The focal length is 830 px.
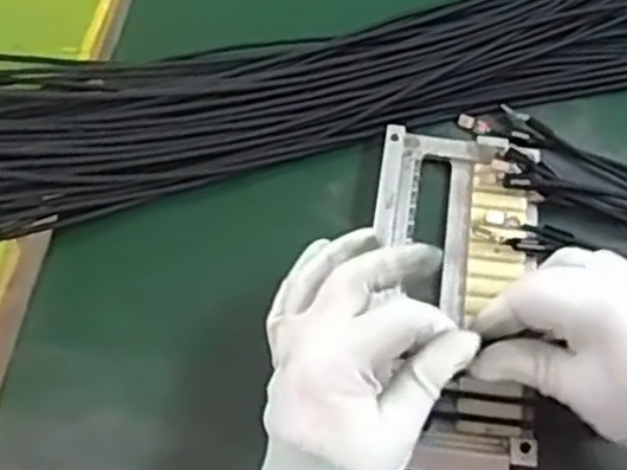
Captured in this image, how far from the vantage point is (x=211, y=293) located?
0.476 meters

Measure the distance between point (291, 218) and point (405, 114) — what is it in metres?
0.103

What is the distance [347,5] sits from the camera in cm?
68.9

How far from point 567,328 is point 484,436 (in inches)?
3.57

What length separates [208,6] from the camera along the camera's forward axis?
2.255 feet

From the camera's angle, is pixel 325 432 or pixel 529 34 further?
pixel 529 34

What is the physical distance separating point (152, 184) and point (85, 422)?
5.81 inches

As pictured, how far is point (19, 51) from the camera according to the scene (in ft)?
1.808

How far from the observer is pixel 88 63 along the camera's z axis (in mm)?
546

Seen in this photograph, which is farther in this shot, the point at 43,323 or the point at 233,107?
the point at 233,107

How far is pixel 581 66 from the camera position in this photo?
1.811 ft

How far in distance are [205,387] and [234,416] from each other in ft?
0.071

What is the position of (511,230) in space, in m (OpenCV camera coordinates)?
(0.118, -0.003, 0.485)

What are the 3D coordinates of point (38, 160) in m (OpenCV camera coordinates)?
(-0.156, -0.044, 0.497)

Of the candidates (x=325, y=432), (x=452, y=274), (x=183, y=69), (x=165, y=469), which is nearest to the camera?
(x=325, y=432)

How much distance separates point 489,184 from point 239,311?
0.167 metres

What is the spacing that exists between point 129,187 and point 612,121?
323 millimetres

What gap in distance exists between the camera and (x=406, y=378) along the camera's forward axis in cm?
38.7

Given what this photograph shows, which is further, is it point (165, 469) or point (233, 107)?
point (233, 107)

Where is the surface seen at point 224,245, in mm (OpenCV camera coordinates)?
(-51, 6, 496)

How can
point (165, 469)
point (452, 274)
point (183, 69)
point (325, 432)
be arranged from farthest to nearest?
point (183, 69) > point (452, 274) > point (165, 469) > point (325, 432)

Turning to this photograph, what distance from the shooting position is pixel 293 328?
0.410 metres

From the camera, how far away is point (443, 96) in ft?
1.774
